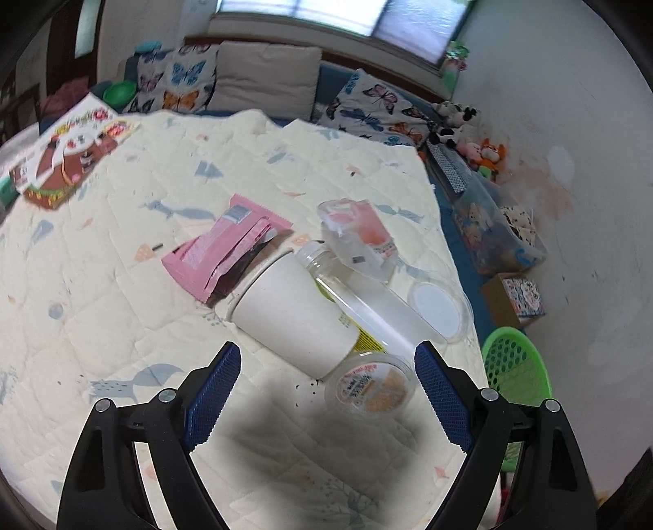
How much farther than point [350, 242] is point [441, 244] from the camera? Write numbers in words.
sixteen centimetres
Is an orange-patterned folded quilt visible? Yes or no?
no
